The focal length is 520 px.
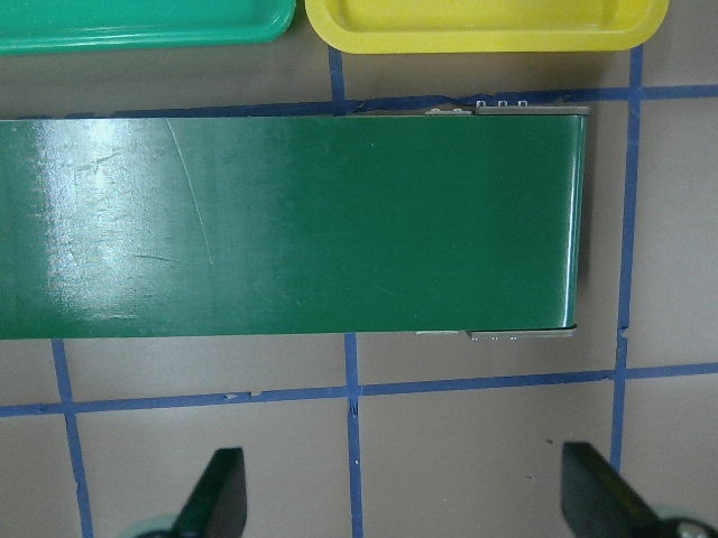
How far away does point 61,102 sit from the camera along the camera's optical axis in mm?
401

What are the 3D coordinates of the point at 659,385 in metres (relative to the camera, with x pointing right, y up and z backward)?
(0.267, -0.104, -0.468)

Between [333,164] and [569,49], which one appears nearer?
[333,164]

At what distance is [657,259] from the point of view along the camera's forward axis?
1.455 ft

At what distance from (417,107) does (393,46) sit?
0.176 feet

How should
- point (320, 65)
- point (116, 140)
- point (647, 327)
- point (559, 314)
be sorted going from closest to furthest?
point (116, 140) → point (559, 314) → point (320, 65) → point (647, 327)

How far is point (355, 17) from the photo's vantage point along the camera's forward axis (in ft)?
1.295

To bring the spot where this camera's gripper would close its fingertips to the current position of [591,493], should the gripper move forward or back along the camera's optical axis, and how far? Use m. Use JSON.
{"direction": "back", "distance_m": 0.034}

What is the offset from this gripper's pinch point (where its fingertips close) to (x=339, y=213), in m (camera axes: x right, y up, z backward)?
(-0.027, 0.096, -0.197)

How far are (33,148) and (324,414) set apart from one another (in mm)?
302

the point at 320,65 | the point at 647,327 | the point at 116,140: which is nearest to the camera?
the point at 116,140

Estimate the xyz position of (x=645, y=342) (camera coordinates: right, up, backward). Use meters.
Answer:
(0.250, -0.065, -0.459)

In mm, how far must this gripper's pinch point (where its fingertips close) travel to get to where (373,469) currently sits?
337

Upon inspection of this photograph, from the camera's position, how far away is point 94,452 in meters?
0.461

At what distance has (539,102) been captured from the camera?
41.4 cm

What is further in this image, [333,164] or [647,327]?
[647,327]

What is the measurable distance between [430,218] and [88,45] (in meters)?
0.272

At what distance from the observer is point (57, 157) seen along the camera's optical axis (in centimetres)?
34.5

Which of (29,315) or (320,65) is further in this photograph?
(320,65)

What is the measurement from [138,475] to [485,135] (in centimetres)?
41.2

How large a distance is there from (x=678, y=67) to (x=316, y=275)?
331 mm

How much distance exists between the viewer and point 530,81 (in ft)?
1.347

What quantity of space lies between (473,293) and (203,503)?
0.281m

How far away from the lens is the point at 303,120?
0.344 meters

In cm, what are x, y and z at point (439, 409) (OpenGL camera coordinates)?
(6.9, -12.5, -46.4)

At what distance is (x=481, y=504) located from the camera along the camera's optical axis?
0.485 m

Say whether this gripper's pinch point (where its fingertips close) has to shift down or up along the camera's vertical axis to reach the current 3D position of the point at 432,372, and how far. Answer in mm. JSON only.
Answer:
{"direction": "down", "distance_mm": 33}
